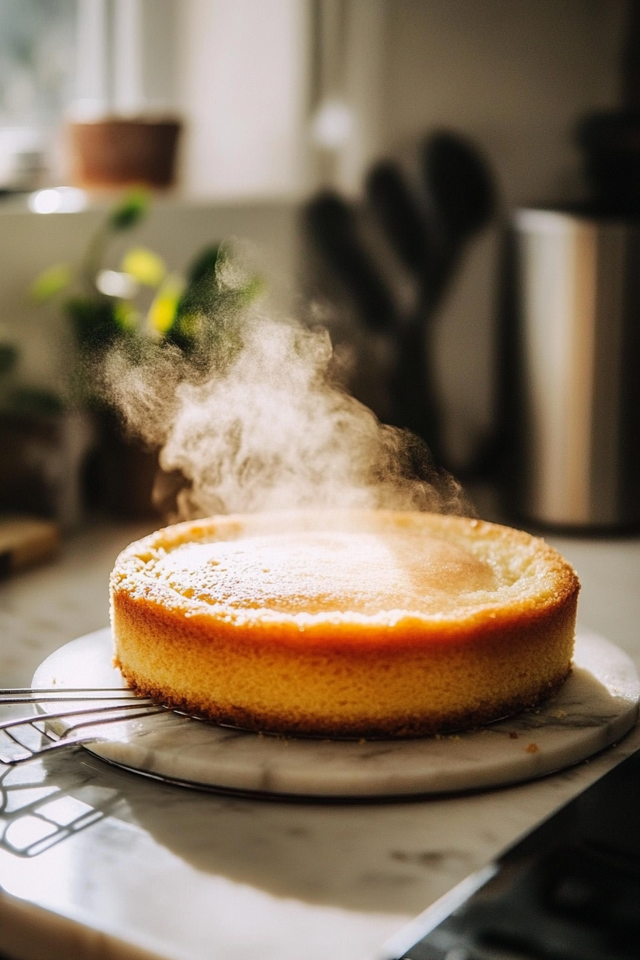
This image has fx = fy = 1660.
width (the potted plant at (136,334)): 0.5 feet.
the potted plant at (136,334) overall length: 0.8 feet.
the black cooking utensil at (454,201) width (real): 0.2 feet.
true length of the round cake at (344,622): 0.8 feet.
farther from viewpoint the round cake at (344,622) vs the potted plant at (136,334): The potted plant.
